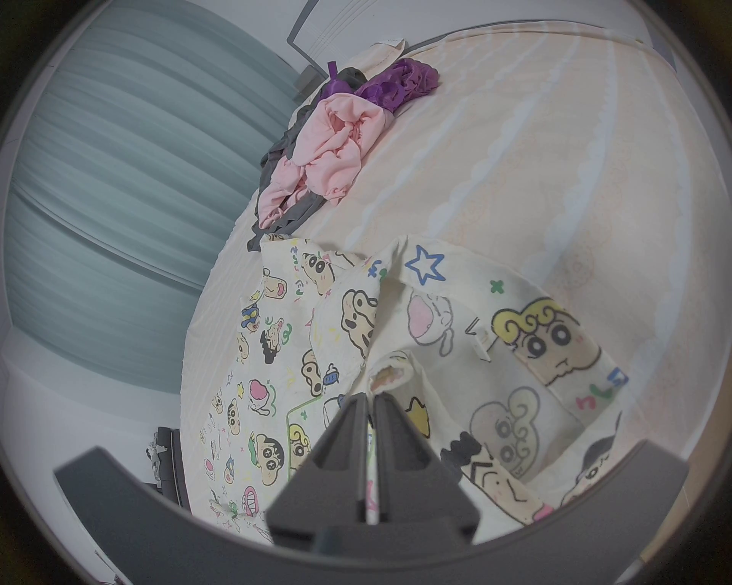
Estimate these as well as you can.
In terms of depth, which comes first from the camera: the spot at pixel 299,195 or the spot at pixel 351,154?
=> The spot at pixel 351,154
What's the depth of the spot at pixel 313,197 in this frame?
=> 0.277 meters
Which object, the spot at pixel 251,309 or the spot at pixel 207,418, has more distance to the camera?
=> The spot at pixel 207,418
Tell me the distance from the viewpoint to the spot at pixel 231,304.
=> 0.427 meters
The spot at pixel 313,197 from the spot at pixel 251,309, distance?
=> 0.197 meters
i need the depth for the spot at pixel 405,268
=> 0.122 meters
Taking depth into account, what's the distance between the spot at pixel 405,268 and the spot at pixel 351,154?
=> 0.208 meters
